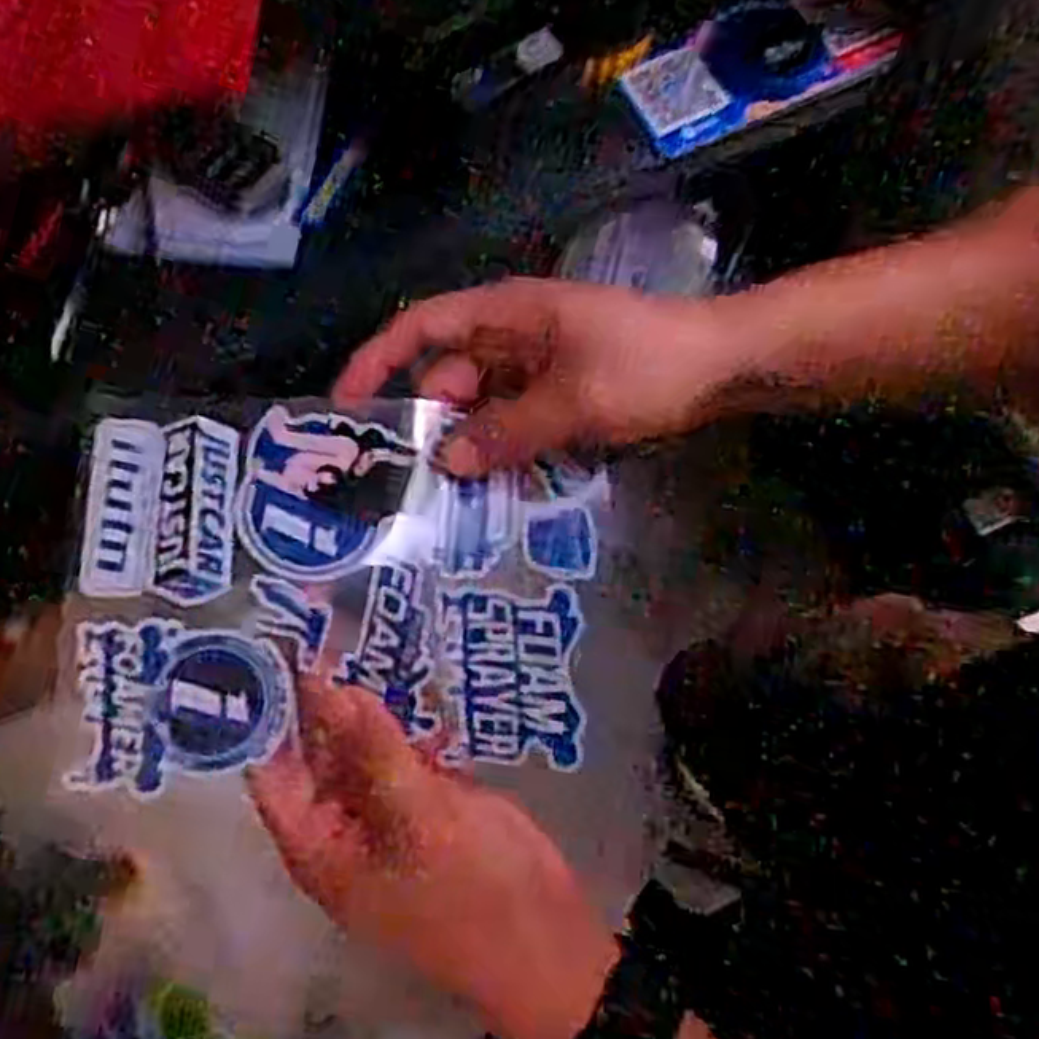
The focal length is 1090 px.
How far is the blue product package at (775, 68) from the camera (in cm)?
79.1
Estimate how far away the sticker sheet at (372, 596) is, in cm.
41.0
